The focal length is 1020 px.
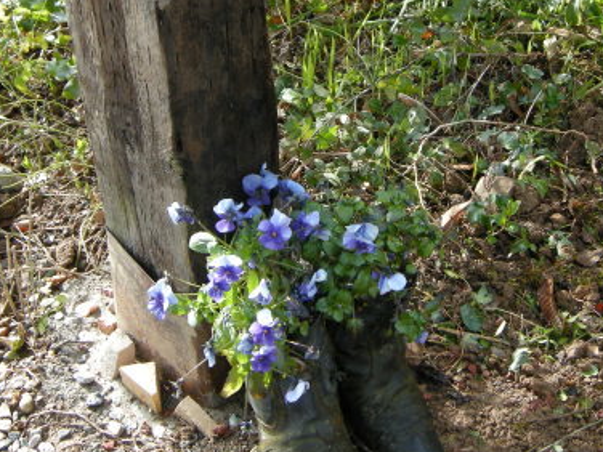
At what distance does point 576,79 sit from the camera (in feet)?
10.5

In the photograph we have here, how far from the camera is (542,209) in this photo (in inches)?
115

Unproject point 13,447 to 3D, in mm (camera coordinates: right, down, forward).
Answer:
(-696, 537, 2452)

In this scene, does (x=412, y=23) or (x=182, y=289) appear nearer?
(x=182, y=289)

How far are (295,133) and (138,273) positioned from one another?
25.9 inches

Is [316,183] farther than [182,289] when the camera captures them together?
Yes

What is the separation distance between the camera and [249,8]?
77.0 inches

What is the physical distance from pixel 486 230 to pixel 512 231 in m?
0.10

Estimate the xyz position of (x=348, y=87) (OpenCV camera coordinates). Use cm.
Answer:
(15, -43, 316)

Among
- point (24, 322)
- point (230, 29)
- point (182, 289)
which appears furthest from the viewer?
point (24, 322)

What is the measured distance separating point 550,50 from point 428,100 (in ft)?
1.34

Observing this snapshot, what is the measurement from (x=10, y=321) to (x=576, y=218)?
1591mm

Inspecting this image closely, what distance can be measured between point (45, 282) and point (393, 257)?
1086 millimetres

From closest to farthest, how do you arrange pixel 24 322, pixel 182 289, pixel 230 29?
pixel 230 29, pixel 182 289, pixel 24 322

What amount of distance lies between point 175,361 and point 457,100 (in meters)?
1.25

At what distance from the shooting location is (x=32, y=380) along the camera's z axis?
2.60 m

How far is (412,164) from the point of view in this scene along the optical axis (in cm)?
293

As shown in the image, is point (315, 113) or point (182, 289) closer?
point (182, 289)

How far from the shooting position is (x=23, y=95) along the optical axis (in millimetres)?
3350

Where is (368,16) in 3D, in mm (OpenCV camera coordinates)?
(220, -691, 3363)

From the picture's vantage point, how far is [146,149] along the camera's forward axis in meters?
2.11

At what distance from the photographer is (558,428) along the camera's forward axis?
2433mm

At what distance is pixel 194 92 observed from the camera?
1.98 metres
